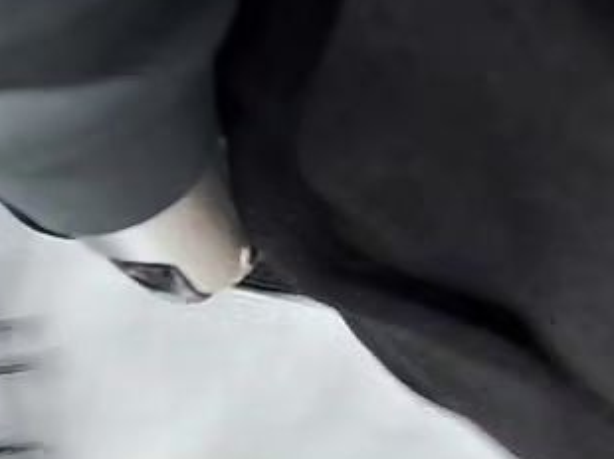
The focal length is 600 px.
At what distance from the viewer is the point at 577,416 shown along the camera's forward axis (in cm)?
11.1

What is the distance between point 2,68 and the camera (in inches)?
3.02

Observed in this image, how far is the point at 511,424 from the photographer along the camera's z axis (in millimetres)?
122

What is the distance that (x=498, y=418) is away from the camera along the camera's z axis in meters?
0.120

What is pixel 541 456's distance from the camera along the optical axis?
13.3 cm
